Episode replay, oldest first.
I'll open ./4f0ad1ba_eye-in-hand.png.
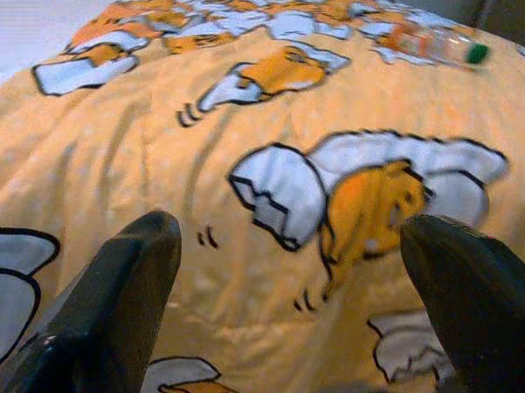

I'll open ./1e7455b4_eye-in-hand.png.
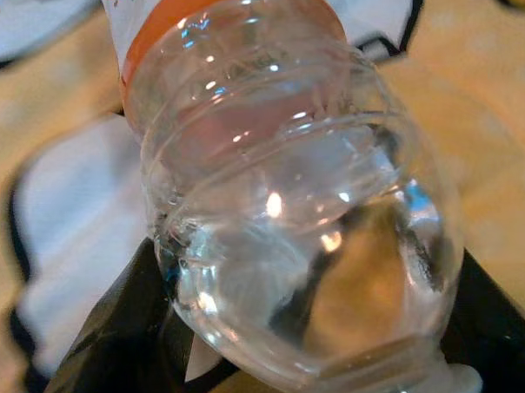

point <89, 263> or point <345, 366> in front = point <345, 366>
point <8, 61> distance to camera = 147mm
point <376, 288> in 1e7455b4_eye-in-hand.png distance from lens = 66mm
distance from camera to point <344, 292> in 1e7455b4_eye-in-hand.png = 67mm
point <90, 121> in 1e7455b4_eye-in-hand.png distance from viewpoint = 126mm
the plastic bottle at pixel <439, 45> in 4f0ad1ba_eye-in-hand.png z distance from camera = 577mm
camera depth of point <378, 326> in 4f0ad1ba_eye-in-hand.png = 447mm
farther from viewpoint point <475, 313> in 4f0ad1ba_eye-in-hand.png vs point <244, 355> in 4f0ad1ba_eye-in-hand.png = point <244, 355> in 4f0ad1ba_eye-in-hand.png
